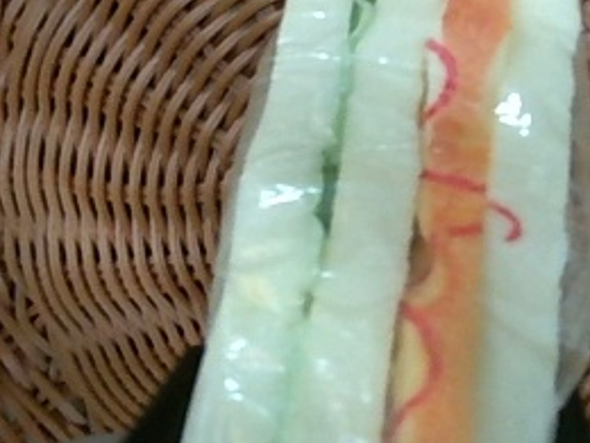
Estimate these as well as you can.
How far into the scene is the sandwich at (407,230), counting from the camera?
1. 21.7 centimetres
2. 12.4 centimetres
2.
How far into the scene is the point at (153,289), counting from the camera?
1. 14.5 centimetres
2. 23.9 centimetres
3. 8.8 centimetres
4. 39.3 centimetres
2.
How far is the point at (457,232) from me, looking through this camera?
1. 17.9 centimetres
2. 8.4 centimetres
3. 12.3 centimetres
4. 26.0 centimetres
3.
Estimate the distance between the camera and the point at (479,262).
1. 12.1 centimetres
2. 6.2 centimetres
1.
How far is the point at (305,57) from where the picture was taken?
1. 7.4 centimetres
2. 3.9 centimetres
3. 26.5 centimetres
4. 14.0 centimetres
4.
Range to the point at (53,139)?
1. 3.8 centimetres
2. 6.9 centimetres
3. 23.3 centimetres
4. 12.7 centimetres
3.
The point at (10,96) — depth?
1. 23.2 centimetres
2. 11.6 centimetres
1.
